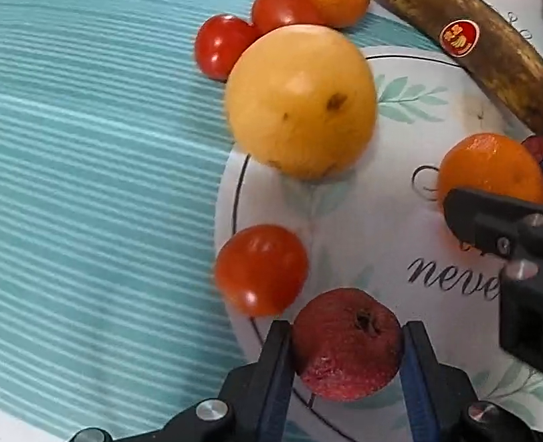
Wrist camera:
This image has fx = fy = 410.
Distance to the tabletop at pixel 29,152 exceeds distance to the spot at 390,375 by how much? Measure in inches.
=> 1.9
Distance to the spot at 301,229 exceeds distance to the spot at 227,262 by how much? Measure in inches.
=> 1.2
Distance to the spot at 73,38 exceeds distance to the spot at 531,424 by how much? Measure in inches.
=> 1.7
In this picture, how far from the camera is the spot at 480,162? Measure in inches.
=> 5.3
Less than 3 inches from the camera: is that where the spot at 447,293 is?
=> No
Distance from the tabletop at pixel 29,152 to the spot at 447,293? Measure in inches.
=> 7.1
